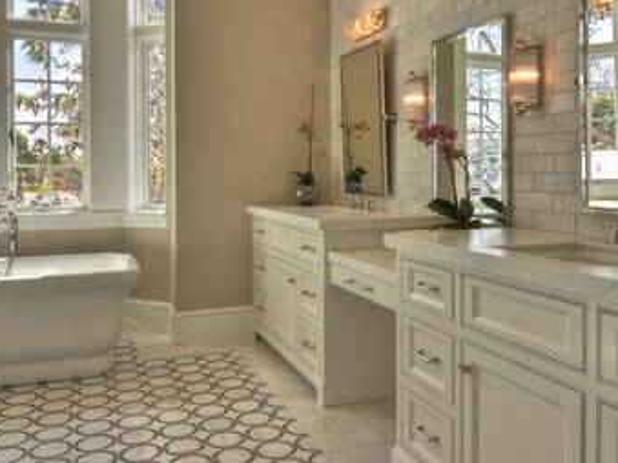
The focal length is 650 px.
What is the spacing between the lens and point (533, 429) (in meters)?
1.84

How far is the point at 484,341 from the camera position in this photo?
2.02 metres

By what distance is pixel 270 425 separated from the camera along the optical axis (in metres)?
3.24

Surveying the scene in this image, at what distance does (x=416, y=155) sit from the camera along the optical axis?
364cm

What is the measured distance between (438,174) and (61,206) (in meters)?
3.08

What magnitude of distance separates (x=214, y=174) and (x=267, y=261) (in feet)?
2.53

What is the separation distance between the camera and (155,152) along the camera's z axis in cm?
515

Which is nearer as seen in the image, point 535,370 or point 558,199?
point 535,370

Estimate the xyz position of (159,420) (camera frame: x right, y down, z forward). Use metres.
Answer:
(-0.74, 0.93, 3.34)

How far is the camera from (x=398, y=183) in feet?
12.6

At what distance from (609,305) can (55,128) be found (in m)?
4.48

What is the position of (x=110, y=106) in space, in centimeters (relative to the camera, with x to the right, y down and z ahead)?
(-154, -98, 503)

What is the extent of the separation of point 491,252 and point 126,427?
2.11 meters

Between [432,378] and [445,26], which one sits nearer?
[432,378]

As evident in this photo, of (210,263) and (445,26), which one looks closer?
(445,26)

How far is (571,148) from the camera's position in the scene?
2470 millimetres

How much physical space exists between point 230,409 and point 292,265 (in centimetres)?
88

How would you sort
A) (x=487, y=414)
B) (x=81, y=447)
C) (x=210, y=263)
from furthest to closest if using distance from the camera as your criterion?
(x=210, y=263), (x=81, y=447), (x=487, y=414)

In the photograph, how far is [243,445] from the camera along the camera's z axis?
3.02 metres

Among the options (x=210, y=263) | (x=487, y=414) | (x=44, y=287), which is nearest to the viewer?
(x=487, y=414)

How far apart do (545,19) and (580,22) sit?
0.75 ft

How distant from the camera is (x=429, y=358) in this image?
235cm

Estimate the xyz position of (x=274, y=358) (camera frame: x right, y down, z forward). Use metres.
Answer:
(-0.22, 0.81, 4.31)
